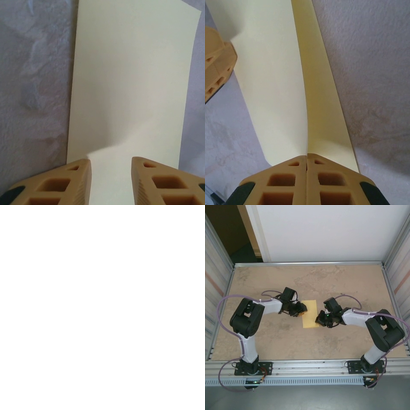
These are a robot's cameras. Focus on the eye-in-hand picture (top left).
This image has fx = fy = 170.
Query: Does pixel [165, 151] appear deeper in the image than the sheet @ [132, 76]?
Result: yep
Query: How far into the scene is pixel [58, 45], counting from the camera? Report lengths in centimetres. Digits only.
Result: 6.3
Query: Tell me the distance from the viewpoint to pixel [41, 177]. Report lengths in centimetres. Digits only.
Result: 7.2
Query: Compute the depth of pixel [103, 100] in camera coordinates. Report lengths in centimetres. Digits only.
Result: 8.6
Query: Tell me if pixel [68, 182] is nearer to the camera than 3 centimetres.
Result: nope
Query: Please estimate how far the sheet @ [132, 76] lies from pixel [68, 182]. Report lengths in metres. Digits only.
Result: 0.060
